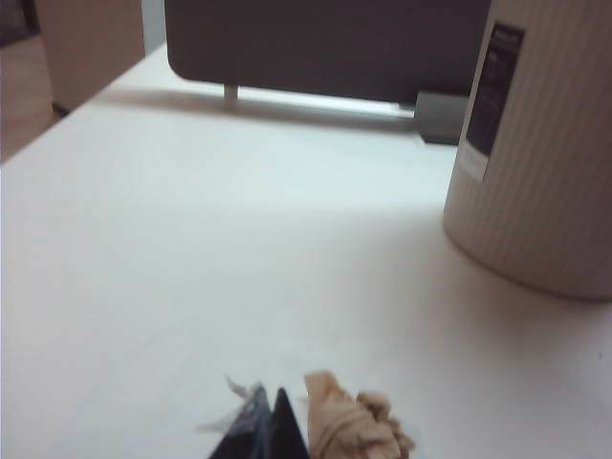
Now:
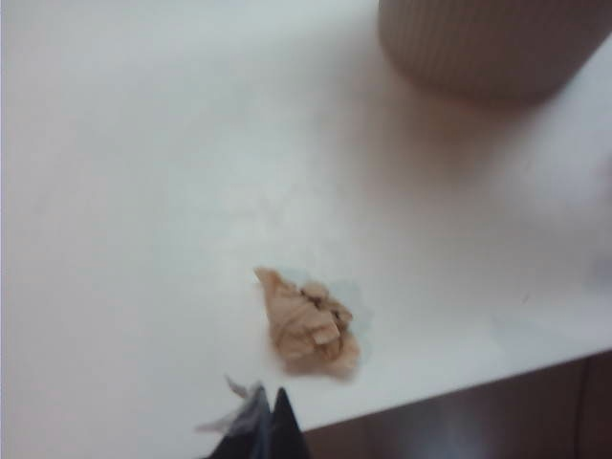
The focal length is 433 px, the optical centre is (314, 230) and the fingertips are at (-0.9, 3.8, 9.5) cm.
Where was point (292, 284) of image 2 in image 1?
[348, 391]
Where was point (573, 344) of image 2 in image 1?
out of view
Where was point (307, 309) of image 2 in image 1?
[365, 416]
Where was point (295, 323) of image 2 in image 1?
[349, 429]
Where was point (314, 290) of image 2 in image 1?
[374, 395]
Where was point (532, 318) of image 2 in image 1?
out of view
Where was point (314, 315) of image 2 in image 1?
[371, 425]
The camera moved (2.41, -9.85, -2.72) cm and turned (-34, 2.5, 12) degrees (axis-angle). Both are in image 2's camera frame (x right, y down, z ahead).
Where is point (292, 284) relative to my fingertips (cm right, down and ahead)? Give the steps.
In image 1: (348, 391)
Lens distortion: small
With the camera's turn undone = (348, 391) rotated by (34, -2.5, -12) degrees = (332, 119)
Disparity in y = 119 − 284 = -165 px
Pixels from centre = 119 − 230 = -111 px
Depth = (focal length × move down − pixels from centre × move ahead) / disparity = (433 × (-9.85) − (-111) × (-2.72)) / (-165) = (-4265.05 − 301.92) / (-165) = -4566.97 / (-165) = 27.7 cm
Right of the camera = (x − centre x) × depth / focal length = (292 − 314) × 27.7 / 433 = -1.4 cm
Down from the camera = (y − centre y) × depth / focal length = (284 − 230) × 27.7 / 433 = 3.5 cm
Offset = (right, down, depth) − fingertips = (-1.4, 3.5, 27.7) − (-0.9, 3.8, 9.5) = (-0.5, -0.3, 18.2) cm
Between the fingers? no
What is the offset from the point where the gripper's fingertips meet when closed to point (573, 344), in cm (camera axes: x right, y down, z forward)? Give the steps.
In image 1: out of view, so can't triangulate
Depth by eye ≈ 28.3 cm
Right of the camera = (x − centre x) × depth / focal length = (573 − 314) × 28.3 / 433 = 16.9 cm
Down from the camera = (y − centre y) × depth / focal length = (344 − 230) × 28.3 / 433 = 7.5 cm
Offset = (right, down, depth) − fingertips = (16.9, 7.5, 28.3) − (-0.9, 3.8, 9.5) = (17.8, 3.7, 18.8) cm
Between the fingers? no
